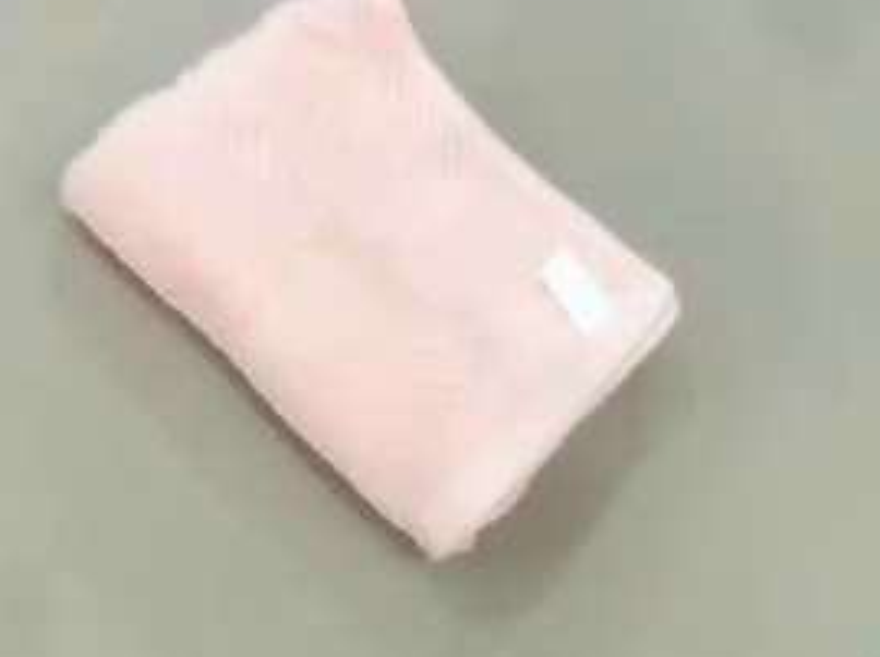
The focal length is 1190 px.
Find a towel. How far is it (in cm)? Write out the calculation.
Location: (364, 256)
Opposite edges: (193, 66), (563, 435)
Size in the image = √((563 − 193)² + (435 − 66)²) = 523 px
True size ≈ 24.2 cm
Depth = focal length × true size ÷ size in the image = 1190 × 24.2 ÷ 523 = 55.1 cm
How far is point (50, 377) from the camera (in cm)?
51.7
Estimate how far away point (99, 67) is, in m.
0.588
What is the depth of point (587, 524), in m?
0.572
